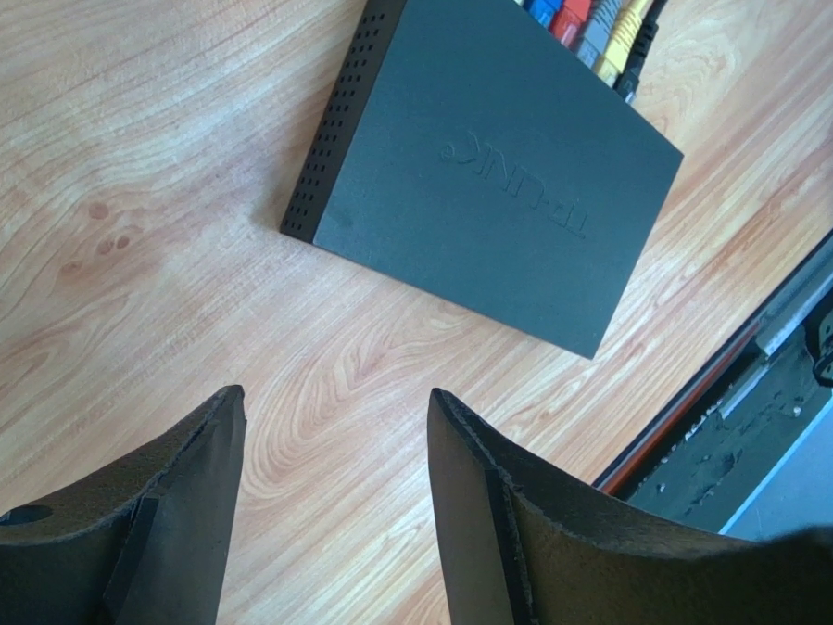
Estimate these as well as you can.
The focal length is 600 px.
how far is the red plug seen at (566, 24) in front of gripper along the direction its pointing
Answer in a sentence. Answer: The red plug seen at (566, 24) lies ahead of the gripper tips, along the gripper axis, by 15.0 cm.
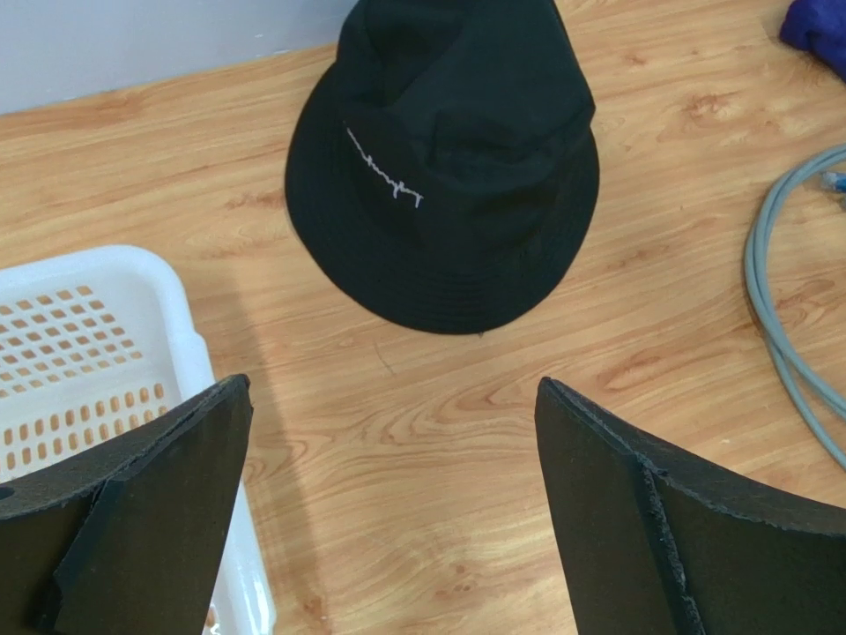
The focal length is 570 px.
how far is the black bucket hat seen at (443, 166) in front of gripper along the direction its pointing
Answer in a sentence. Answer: The black bucket hat seen at (443, 166) lies ahead of the gripper tips, along the gripper axis, by 19.3 cm.
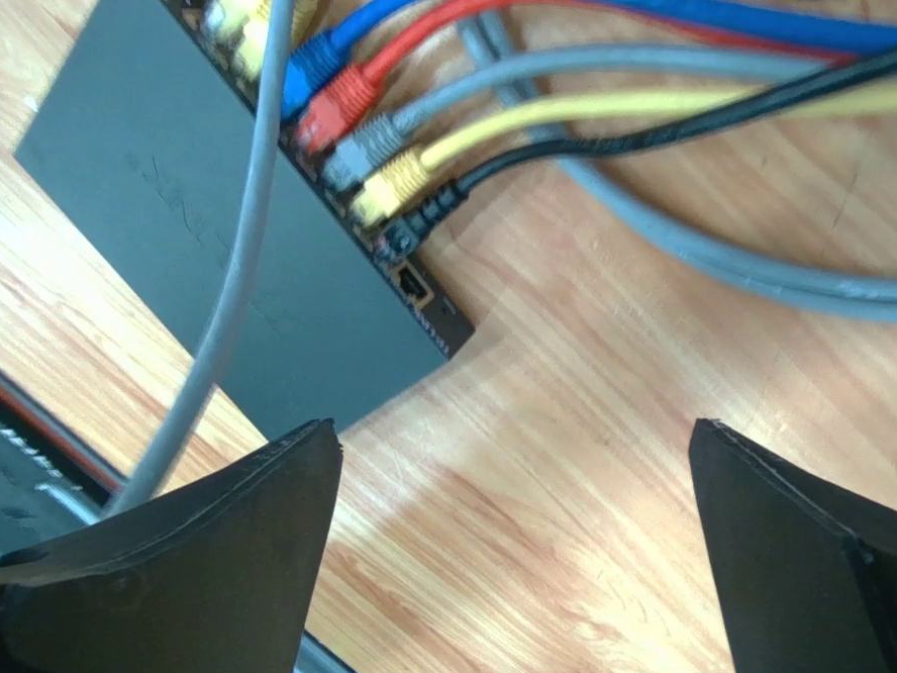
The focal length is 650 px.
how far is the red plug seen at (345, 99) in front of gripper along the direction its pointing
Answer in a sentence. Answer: The red plug seen at (345, 99) lies ahead of the gripper tips, along the gripper axis, by 10.7 cm.
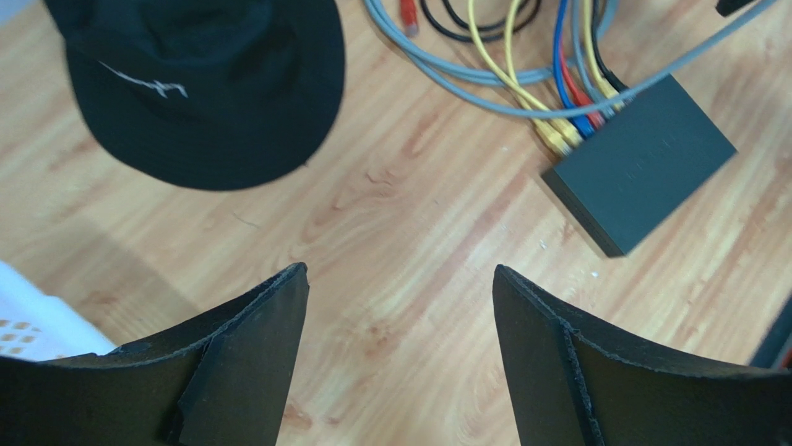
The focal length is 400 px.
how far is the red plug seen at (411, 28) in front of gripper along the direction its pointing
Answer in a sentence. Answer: The red plug seen at (411, 28) lies ahead of the gripper tips, along the gripper axis, by 31.3 cm.
